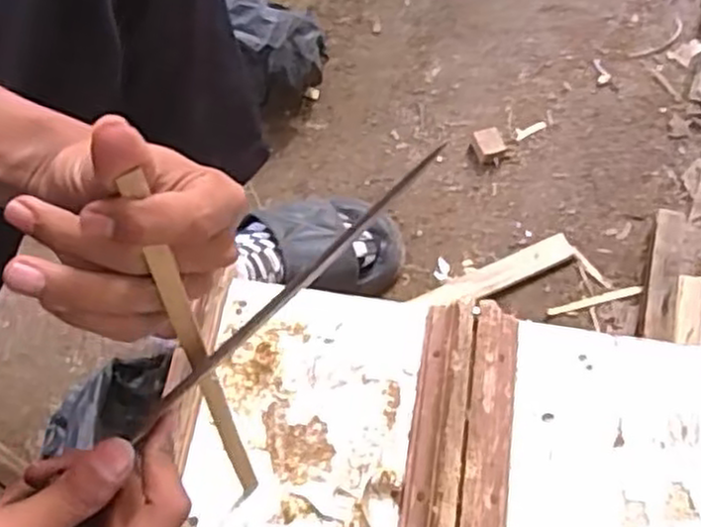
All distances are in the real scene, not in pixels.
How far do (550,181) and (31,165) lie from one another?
0.65 meters

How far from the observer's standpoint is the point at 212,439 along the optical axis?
17.84 inches

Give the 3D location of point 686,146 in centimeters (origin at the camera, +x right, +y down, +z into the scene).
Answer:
(40.0, -14.0, 88.4)

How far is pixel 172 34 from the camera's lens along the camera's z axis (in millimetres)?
486

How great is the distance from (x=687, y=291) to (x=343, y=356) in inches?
19.15

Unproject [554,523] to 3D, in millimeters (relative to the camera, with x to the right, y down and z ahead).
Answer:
(117, 149, 427)

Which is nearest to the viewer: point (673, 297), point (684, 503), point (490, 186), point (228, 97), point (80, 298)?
point (80, 298)

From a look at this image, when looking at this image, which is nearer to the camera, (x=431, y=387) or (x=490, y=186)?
(x=431, y=387)

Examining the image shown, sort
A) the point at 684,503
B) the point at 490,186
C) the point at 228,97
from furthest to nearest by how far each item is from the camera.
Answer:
the point at 490,186, the point at 228,97, the point at 684,503

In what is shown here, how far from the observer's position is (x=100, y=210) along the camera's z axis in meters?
0.28

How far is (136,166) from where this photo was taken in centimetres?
26.8

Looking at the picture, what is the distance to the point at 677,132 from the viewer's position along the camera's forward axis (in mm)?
893

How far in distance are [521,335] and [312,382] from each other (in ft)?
0.45

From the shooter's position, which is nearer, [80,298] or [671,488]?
[80,298]

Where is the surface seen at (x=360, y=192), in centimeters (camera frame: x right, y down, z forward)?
(1.2, -8.2, 86.4)

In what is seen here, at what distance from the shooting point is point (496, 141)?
86.9 centimetres

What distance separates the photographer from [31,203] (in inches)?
11.57

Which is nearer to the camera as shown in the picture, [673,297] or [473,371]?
[473,371]

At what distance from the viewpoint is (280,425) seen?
1.502 feet

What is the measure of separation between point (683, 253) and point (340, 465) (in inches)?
21.24

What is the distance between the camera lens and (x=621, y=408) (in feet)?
1.50

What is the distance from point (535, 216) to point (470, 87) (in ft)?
0.65

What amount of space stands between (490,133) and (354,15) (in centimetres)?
25.3
